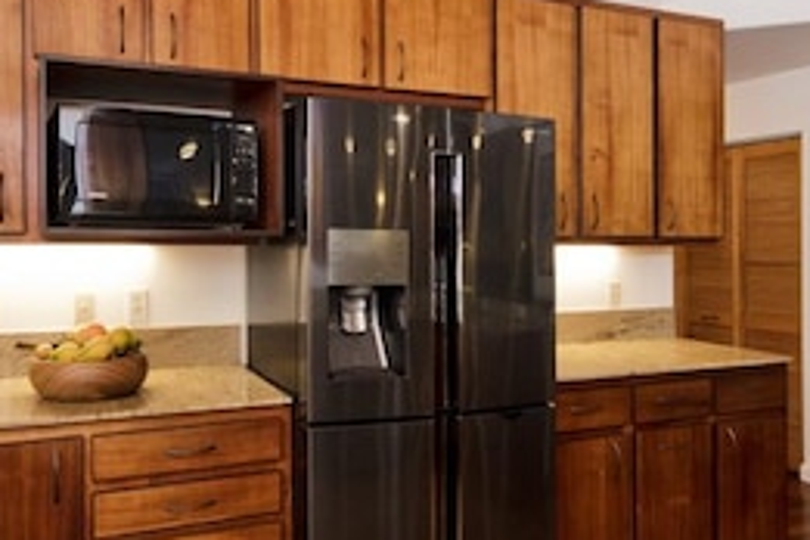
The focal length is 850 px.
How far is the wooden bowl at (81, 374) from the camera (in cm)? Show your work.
Endpoints: (30, 383), (148, 374)
Physical size ≈ 34.6 cm
Apparent size = √((148 - 30)² + (383 - 374)²) = 118 px
Depth = focal length · physical size / apparent size = 850 · 34.6 / 118 = 249.2 cm
